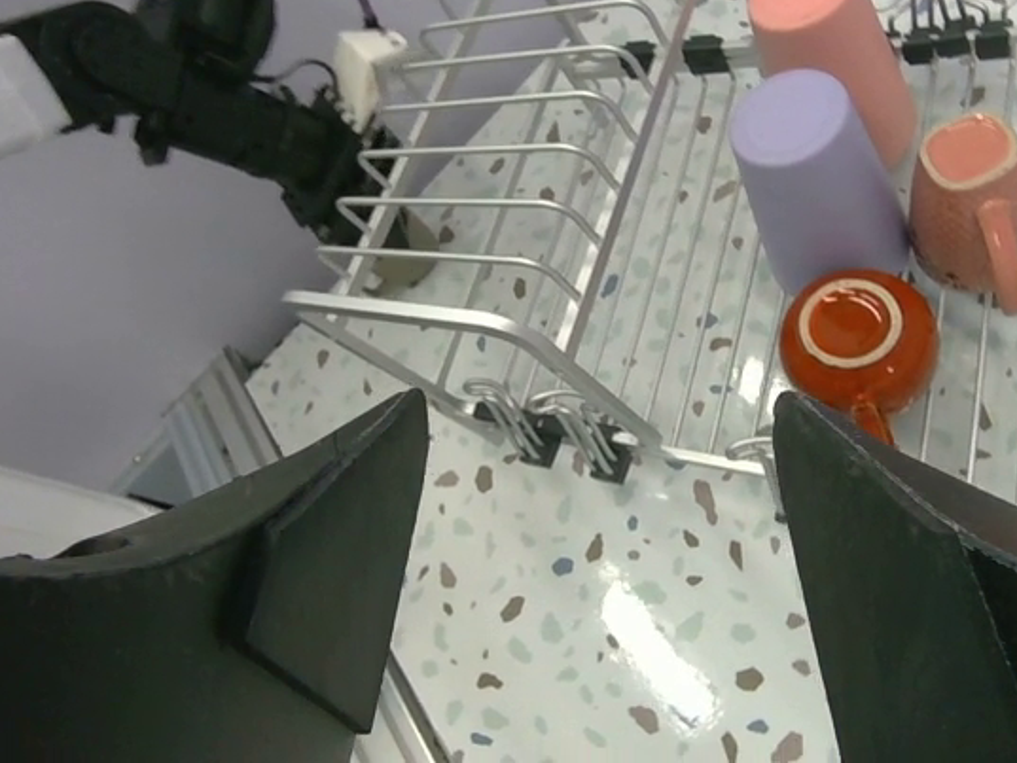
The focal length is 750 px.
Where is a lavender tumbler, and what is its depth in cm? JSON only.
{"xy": [820, 190], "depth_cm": 37.0}
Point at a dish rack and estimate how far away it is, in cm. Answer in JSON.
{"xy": [639, 354], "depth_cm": 54.9}
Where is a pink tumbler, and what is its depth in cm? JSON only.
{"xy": [811, 10], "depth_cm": 38.9}
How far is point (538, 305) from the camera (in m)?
0.610
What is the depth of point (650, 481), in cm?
50.3
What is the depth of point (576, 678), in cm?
46.7
